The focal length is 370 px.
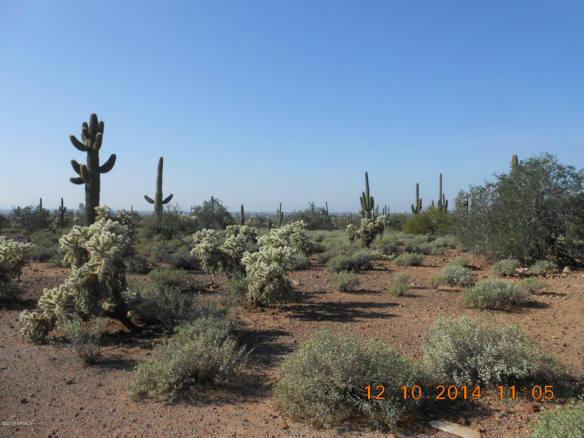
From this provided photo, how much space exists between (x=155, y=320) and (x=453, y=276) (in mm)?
9038

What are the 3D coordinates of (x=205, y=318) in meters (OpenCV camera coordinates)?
(-1.53, 1.75, 6.47)

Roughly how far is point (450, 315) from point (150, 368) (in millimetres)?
6565

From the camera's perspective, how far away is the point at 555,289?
10539 millimetres

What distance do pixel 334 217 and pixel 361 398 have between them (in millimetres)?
47591

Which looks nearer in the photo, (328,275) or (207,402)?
(207,402)

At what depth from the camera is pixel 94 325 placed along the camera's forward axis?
277 inches

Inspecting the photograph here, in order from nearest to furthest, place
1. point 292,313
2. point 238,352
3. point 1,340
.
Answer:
point 238,352
point 1,340
point 292,313

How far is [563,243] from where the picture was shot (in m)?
14.4

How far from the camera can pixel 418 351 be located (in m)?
6.23

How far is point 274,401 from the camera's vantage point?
4.68 m

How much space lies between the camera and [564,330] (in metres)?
7.02

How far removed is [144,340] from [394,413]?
5012 millimetres

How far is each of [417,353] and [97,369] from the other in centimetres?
517

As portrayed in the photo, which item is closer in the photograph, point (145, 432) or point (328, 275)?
point (145, 432)

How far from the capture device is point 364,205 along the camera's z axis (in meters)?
32.1

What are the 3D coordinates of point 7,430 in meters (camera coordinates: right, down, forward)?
(-3.20, 2.38, 4.13)

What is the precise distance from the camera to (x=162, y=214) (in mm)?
24594

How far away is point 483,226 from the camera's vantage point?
1719 centimetres

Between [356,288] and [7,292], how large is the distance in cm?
978

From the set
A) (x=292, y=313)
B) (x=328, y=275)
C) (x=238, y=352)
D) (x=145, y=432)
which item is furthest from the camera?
(x=328, y=275)

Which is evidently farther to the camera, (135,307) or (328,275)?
(328,275)

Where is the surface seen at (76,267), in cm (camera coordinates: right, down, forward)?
(-437, 98, 746)
